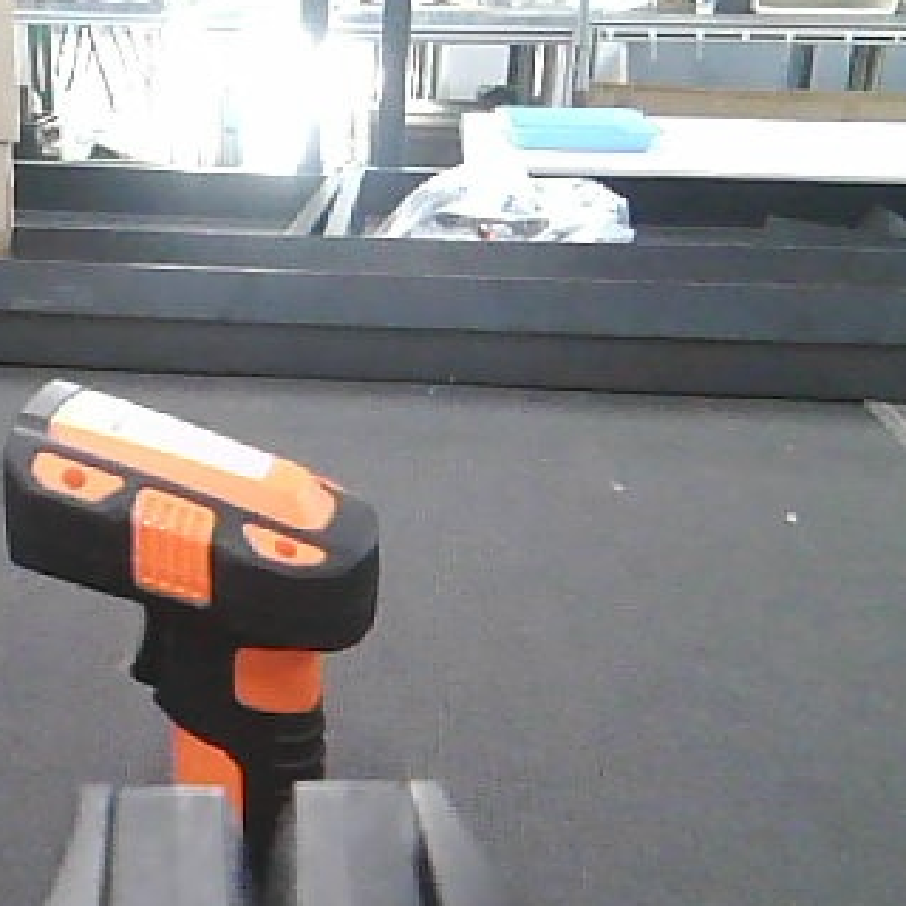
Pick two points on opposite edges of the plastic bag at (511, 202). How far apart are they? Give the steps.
Physical size ≈ 26.6 cm
Opposite edges: (407, 200), (627, 206)
Apparent size = √((627 - 407)² + (206 - 200)²) = 220 px
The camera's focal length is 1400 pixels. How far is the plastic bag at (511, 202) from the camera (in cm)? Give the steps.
Distance from the camera = focal length · physical size / apparent size = 1400 · 26.6 / 220 = 169.3 cm
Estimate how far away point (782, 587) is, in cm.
70.0
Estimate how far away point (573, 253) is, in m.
1.20
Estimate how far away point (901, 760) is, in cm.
55.6
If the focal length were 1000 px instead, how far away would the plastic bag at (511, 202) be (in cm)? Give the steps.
Distance from the camera = focal length · physical size / apparent size = 1000 · 26.6 / 220 = 120.9 cm
